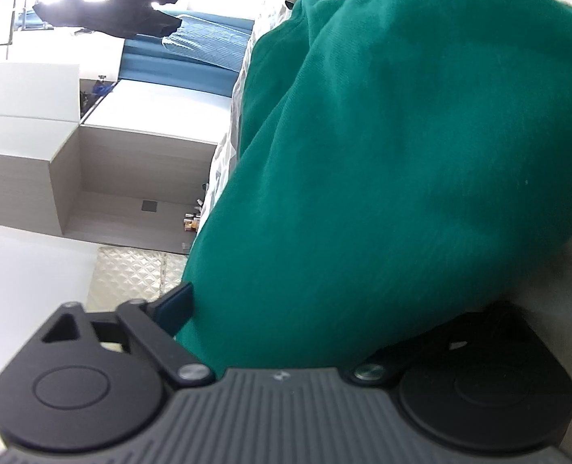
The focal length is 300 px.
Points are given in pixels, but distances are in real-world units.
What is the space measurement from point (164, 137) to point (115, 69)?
91.9 cm

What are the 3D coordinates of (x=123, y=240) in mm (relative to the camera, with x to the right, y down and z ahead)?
(-846, 52, 1402)

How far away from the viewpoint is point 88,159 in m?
1.374

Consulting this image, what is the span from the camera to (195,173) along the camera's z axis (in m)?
1.605

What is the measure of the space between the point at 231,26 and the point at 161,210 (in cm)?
128.2

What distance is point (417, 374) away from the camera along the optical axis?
2.15 inches

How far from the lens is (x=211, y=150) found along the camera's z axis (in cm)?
152.2

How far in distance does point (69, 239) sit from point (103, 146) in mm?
531

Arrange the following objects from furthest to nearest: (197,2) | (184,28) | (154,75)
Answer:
(154,75) > (197,2) > (184,28)

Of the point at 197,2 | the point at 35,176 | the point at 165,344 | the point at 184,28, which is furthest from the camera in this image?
the point at 197,2

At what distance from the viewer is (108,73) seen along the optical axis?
1.659 meters

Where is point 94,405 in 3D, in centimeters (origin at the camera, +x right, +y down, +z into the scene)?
(-3.6, 3.4, 4.1)

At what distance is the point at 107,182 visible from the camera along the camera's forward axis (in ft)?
4.974

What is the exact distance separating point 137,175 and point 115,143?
24.0 centimetres

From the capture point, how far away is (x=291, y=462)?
3.6 cm

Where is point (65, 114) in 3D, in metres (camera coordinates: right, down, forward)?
(-1.141, -0.590, 1.152)

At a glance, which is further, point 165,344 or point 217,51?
point 217,51

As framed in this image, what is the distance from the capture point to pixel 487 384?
46 millimetres

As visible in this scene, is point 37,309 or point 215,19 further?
point 215,19

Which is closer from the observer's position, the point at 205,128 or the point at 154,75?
the point at 205,128

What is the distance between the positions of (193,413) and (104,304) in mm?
1365

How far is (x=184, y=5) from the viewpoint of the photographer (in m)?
1.511

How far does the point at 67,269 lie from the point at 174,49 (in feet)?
3.959
